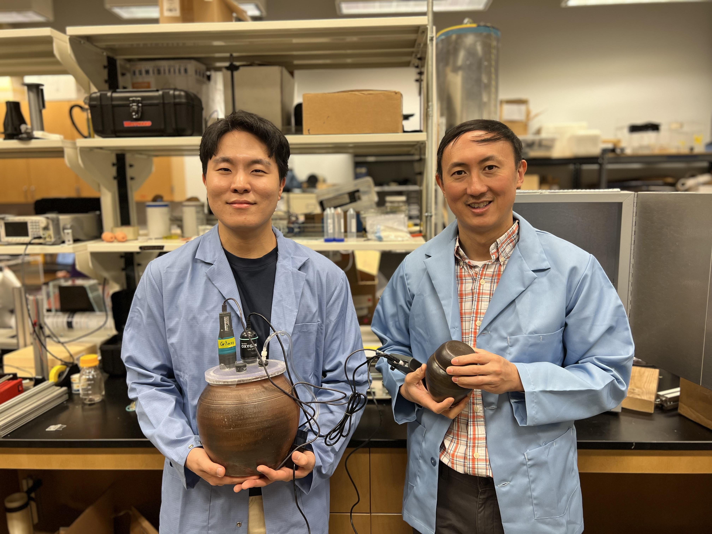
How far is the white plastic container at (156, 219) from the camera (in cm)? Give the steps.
Opposite edges: (157, 201), (159, 238)
True size: about 16.4 cm
Size in the image = sqrt((159 - 157)^2 + (238 - 201)^2) = 37 px
Focal length: about 450 px
Distance from the camera = focal length * true size / size in the image = 450 * 16.4 / 37 = 199.5 cm
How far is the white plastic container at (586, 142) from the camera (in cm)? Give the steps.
Opposite edges: (567, 142), (601, 142)
True size: about 32.4 cm
Size in the image = 601 - 567 = 34 px
Distance from the camera = focal length * true size / size in the image = 450 * 32.4 / 34 = 428.8 cm
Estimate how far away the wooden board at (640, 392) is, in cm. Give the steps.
Opposite edges: (644, 366), (637, 410)
True size: about 15.4 cm
Size in the image = sqrt((644 - 637)^2 + (410 - 366)^2) = 45 px
Distance from the camera = focal length * true size / size in the image = 450 * 15.4 / 45 = 154.0 cm
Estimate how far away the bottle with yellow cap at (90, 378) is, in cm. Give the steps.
Opposite edges: (90, 354), (92, 403)
True size: about 19.0 cm
Size in the image = sqrt((92 - 90)^2 + (403 - 354)^2) = 49 px
Distance from the camera = focal length * true size / size in the image = 450 * 19.0 / 49 = 174.5 cm
